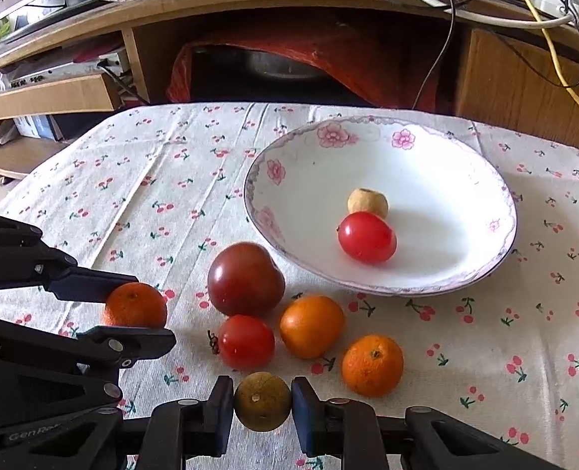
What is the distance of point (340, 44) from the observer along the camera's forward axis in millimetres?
407

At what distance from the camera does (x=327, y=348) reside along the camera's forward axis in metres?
0.18

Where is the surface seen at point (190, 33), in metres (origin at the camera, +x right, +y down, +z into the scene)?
(-0.135, -0.297, 0.469)

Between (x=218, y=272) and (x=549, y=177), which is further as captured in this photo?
(x=549, y=177)

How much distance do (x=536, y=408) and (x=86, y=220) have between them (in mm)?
338

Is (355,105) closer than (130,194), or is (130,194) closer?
(130,194)

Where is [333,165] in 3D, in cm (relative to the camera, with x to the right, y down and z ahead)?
(3.4, -5.5, 28.7)

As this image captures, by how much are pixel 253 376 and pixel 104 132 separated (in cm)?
36.1

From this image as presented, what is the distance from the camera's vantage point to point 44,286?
14.8 cm

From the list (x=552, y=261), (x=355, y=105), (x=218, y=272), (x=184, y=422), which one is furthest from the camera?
(x=355, y=105)

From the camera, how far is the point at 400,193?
264mm

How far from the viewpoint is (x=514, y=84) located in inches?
11.85

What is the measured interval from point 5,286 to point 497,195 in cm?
29.0

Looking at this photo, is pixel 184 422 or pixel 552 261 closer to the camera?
pixel 184 422

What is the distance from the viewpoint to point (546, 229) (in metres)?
0.24

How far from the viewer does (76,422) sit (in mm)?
68

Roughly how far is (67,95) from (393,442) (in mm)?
557

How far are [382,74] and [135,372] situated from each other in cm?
43.1

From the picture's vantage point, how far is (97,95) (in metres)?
0.42

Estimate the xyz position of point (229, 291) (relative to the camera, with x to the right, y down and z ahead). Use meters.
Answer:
(-0.030, 0.028, 0.184)

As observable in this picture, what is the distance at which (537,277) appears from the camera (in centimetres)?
20.8

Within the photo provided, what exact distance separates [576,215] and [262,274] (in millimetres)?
266

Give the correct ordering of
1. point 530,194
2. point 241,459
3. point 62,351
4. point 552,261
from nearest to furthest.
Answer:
point 62,351, point 241,459, point 552,261, point 530,194
